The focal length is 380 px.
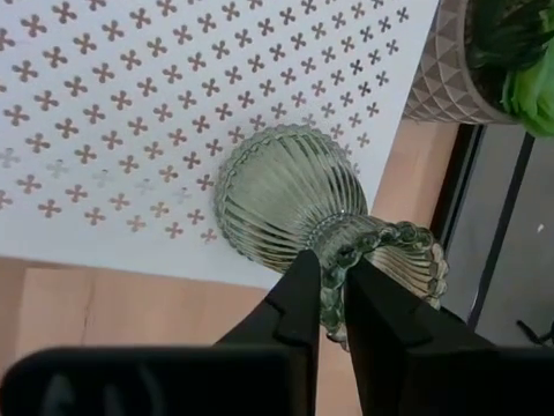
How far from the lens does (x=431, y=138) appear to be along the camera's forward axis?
1.297 ft

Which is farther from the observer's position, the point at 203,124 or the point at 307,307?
the point at 203,124

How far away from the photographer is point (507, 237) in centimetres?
176.1

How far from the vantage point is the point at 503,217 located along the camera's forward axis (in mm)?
1723

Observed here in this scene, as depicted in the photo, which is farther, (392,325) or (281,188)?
(281,188)

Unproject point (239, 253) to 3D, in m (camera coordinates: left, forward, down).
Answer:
(0.018, 0.187, 0.023)

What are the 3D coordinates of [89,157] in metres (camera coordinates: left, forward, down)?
(0.075, 0.154, -0.020)

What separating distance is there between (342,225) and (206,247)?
0.259ft

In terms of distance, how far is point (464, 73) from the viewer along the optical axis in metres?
0.259

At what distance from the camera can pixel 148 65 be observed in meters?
0.151

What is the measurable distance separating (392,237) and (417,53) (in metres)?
0.126

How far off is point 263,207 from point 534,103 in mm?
213

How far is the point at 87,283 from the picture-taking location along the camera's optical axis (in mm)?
314

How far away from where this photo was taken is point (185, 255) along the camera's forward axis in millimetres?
178

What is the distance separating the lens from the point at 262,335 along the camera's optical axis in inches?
2.42

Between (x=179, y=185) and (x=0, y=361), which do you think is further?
(x=0, y=361)

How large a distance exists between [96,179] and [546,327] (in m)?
2.587

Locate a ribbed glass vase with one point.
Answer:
[301, 208]
